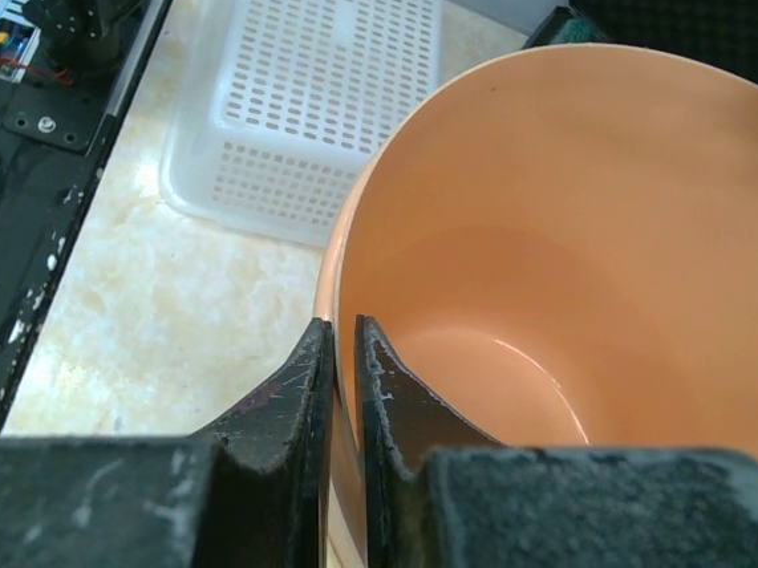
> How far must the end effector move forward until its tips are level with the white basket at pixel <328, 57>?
14.6 in
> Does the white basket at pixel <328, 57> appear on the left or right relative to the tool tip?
Left
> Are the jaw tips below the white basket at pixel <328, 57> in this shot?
Yes
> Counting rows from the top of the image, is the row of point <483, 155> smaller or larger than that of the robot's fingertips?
Smaller
